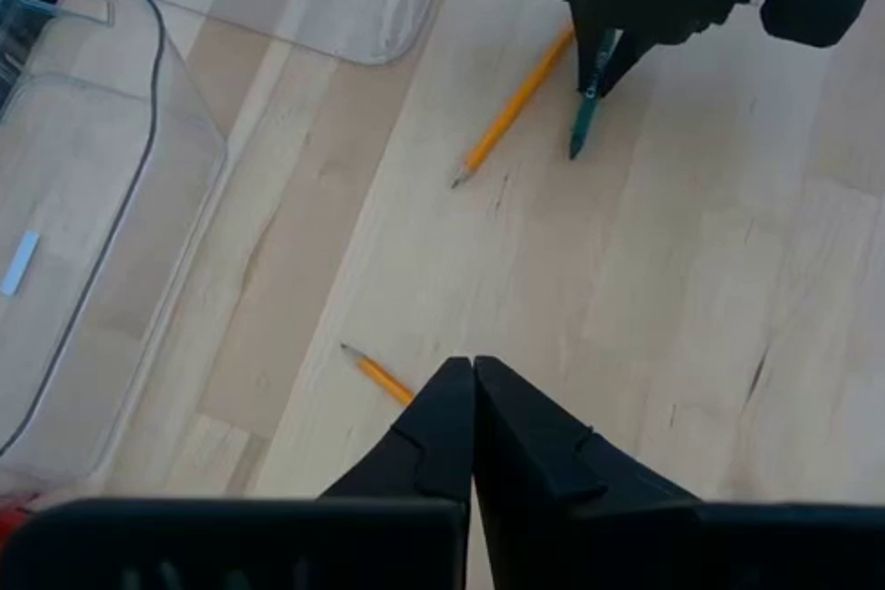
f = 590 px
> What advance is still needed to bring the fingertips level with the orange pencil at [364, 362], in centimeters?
Around 19 centimetres forward.
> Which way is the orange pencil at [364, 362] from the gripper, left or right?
Going by the photo, left.
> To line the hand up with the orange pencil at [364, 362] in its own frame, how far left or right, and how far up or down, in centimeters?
It's 4 centimetres left and 9 centimetres down in the gripper's frame.
